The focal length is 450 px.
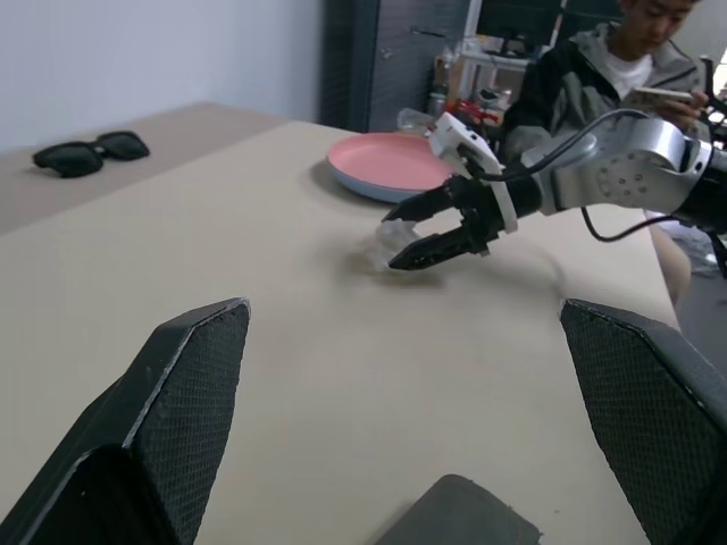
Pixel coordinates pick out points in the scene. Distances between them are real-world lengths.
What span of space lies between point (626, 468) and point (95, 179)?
1.957 ft

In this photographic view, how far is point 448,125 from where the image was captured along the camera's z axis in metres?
0.348

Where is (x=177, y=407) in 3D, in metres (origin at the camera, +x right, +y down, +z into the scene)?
(-0.028, 0.020, 0.067)

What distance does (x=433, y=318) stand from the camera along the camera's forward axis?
1.193 feet

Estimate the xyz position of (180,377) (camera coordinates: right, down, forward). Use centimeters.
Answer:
(-2.8, 1.6, 6.9)

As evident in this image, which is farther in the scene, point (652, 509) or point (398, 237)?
point (398, 237)

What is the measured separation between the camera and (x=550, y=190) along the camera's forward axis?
37.8cm

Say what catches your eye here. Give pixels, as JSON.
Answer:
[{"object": "person", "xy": [619, 68]}]

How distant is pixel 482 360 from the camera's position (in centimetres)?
32.6

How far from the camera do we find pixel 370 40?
1061 mm

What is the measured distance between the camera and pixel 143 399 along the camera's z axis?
61 mm

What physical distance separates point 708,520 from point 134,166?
0.639 meters

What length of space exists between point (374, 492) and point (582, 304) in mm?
177

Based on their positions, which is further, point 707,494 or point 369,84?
point 369,84

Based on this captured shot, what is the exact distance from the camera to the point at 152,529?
6.1 centimetres

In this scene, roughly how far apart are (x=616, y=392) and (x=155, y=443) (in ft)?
0.249

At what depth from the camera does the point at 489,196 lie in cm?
36.8

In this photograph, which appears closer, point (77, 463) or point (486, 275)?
point (77, 463)
